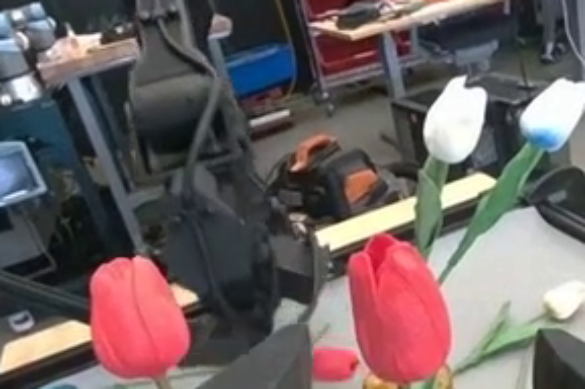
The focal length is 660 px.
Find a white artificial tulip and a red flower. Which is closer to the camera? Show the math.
White artificial tulip: pixel (454, 118), depth ≈ 36.1 cm
Red flower: pixel (399, 310), depth ≈ 19.0 cm
Comparison: 19.0 < 36.1
Answer: red flower
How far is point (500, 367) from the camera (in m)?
0.625
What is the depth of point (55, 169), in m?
2.623
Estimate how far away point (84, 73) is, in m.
2.547
